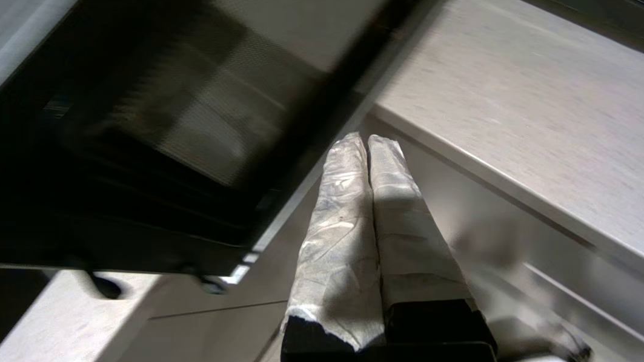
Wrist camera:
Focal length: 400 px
The camera sees pixel (489, 197) at a depth of thirty-eight centimetres.
The range from the camera to pixel (610, 257) is thirty-two centimetres.
The distance from the camera to pixel (511, 40) is thirty-five centimetres.
The scene depth at pixel (620, 187) is thirty-one centimetres.
The image puts pixel (578, 143) at a depth of thirty-two centimetres.
